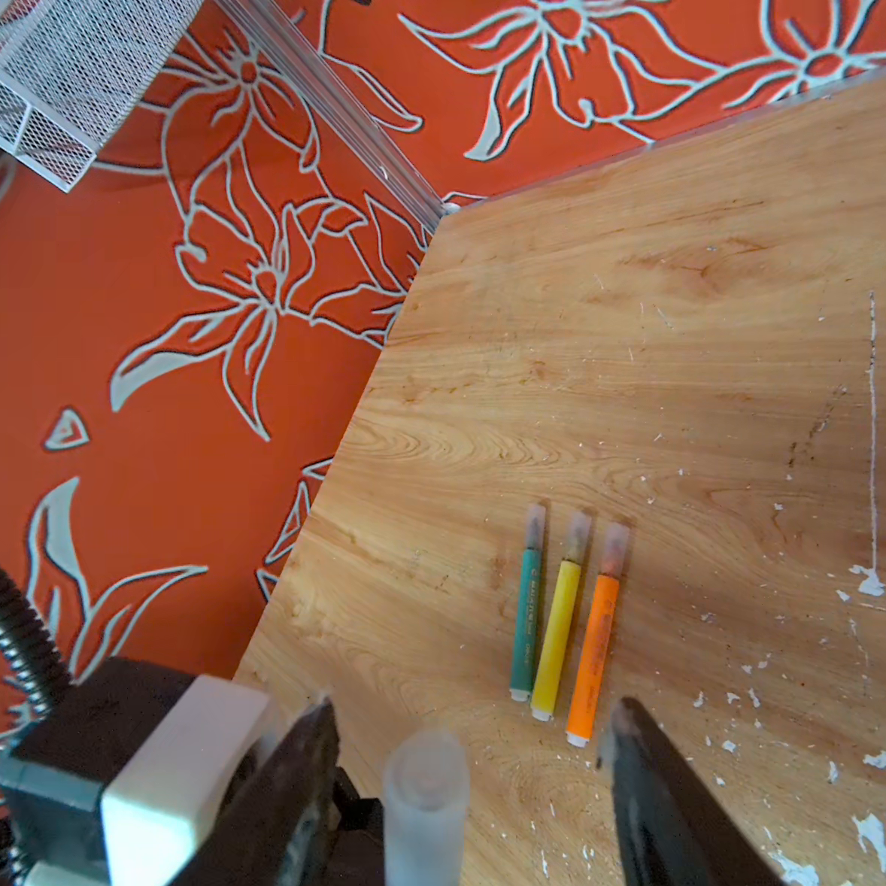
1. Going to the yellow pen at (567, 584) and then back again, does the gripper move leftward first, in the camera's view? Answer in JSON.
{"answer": "no"}
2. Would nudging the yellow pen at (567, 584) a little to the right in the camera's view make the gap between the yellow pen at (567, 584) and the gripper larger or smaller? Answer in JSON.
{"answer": "larger"}
